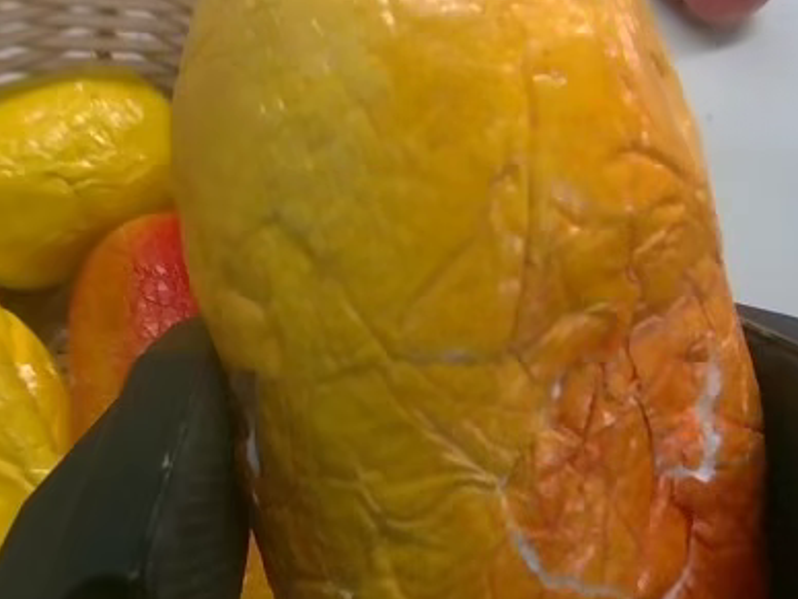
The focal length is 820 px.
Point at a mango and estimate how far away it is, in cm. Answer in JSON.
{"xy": [453, 227], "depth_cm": 6.6}
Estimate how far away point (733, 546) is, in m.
0.07
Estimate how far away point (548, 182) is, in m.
0.07
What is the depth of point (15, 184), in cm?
21.3
